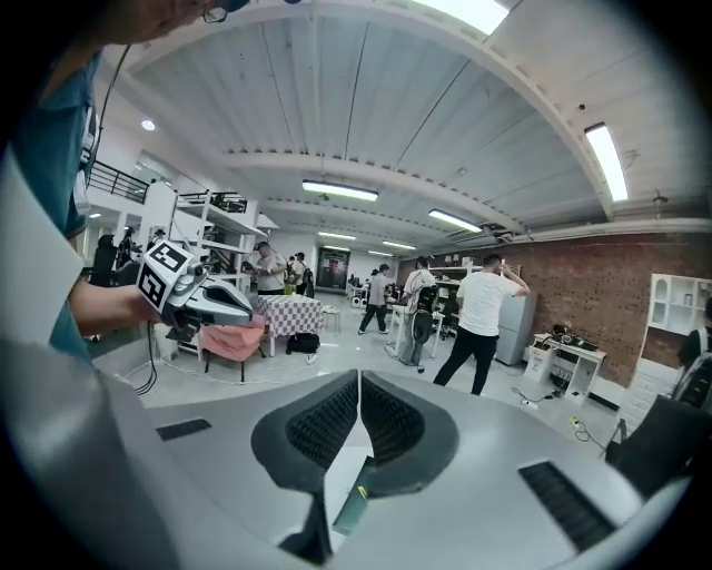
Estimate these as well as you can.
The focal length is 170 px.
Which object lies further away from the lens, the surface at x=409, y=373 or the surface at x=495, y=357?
the surface at x=495, y=357
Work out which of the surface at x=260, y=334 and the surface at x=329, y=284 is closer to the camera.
the surface at x=260, y=334
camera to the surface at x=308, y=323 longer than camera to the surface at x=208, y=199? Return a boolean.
true
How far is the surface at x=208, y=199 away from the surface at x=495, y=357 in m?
7.20 m
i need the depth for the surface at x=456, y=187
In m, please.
3.14 m
